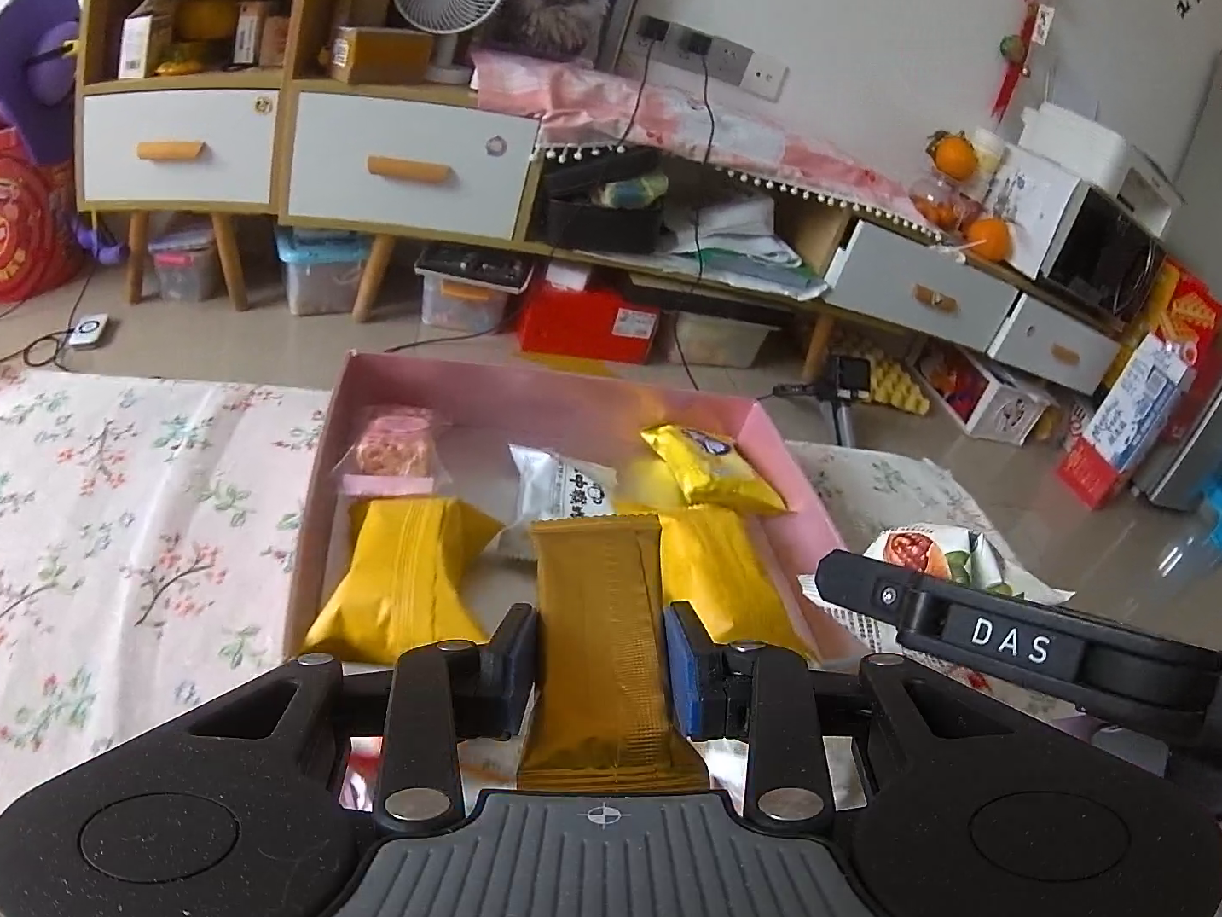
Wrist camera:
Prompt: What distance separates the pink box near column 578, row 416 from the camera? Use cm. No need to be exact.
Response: 37 centimeters.

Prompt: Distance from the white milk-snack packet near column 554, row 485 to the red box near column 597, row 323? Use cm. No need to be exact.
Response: 79 centimeters.

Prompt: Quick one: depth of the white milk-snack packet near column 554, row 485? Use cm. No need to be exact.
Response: 32 centimeters.

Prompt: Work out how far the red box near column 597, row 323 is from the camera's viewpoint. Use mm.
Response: 1066 millimeters.

